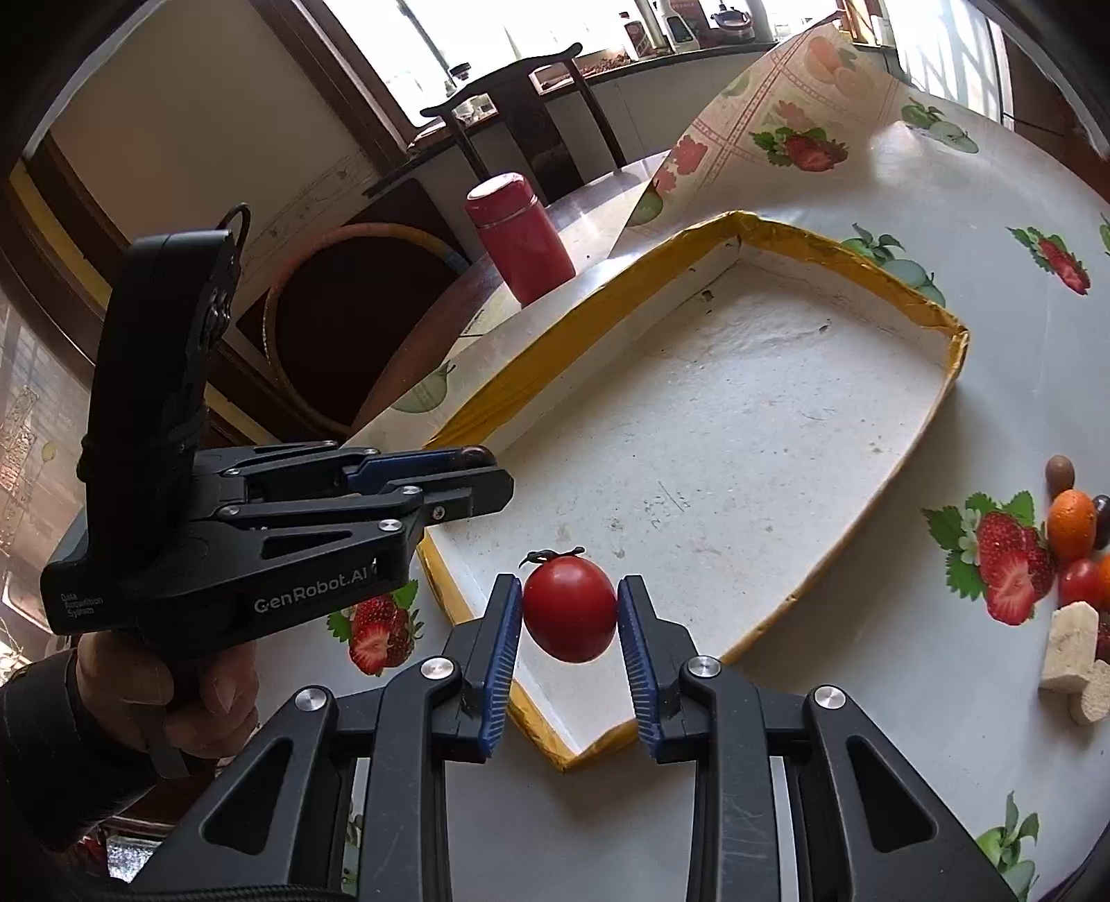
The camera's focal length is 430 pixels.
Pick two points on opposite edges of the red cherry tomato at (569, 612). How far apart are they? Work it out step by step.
Real size: about 3.4 cm
Opposite edges: (569, 552), (569, 662)
Size in the image = 662 - 552 = 110 px
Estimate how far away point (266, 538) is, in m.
0.09
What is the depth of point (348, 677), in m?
0.24
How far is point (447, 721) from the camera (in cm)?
7.0
